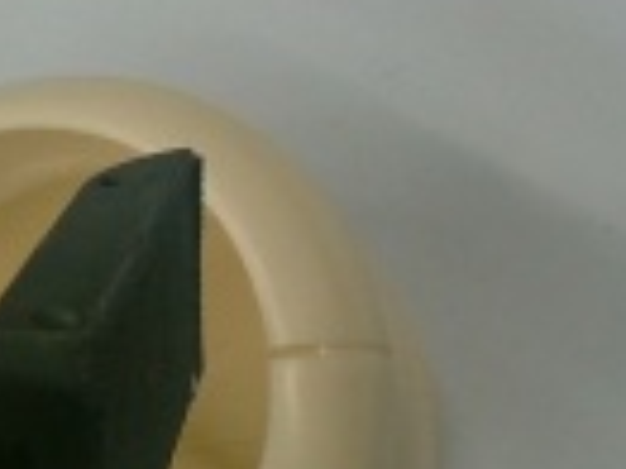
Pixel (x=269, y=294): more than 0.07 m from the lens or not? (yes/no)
yes

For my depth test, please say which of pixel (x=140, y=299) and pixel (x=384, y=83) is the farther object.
pixel (x=384, y=83)

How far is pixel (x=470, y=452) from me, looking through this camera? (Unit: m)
0.224

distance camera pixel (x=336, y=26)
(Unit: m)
0.257

